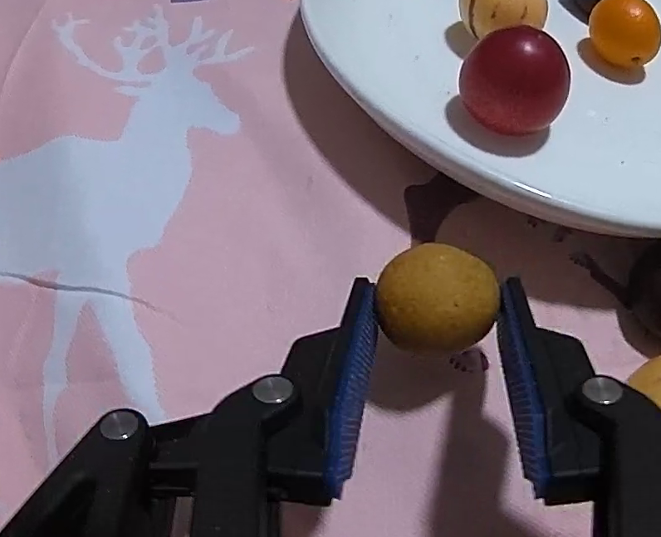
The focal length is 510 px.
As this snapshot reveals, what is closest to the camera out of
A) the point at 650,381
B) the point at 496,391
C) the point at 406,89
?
the point at 650,381

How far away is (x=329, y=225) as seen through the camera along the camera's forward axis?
0.166 metres

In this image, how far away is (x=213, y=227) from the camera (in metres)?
0.165

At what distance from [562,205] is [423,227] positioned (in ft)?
0.162

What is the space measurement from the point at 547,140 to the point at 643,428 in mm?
143

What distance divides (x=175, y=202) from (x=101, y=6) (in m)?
0.155

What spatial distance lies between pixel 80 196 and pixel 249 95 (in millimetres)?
81

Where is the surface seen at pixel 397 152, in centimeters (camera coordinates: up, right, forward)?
(4.2, 2.4, 18.1)

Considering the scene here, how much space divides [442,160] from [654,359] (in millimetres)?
84

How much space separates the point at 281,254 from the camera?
0.529 feet

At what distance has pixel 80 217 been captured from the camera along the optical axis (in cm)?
16.0

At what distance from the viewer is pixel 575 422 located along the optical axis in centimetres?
7.0

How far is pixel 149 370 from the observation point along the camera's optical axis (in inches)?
5.18

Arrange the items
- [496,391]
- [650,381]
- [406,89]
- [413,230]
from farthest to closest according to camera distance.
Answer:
[406,89] > [413,230] > [496,391] > [650,381]

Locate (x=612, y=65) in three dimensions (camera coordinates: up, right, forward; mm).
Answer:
(96, 135, 206)

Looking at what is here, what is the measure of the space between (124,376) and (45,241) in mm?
60

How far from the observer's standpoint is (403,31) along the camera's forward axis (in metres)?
0.212

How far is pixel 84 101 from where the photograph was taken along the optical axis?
0.190m

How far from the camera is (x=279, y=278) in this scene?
0.156 m

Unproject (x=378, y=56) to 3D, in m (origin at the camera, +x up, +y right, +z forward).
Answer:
(0.087, 0.018, 0.198)

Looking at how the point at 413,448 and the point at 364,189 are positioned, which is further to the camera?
the point at 364,189

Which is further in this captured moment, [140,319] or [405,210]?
[405,210]

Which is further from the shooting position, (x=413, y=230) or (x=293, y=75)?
(x=293, y=75)
